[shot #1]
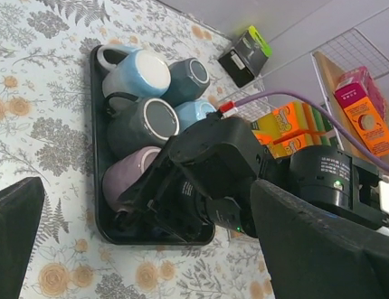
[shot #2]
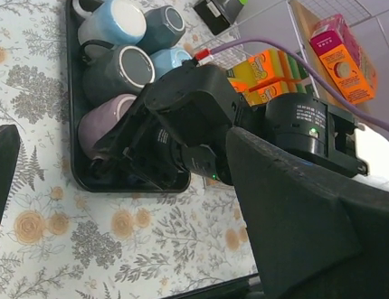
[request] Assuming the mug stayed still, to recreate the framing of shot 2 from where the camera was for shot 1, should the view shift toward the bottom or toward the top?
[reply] toward the bottom
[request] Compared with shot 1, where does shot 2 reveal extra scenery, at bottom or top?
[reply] bottom
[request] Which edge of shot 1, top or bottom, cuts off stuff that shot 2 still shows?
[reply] bottom
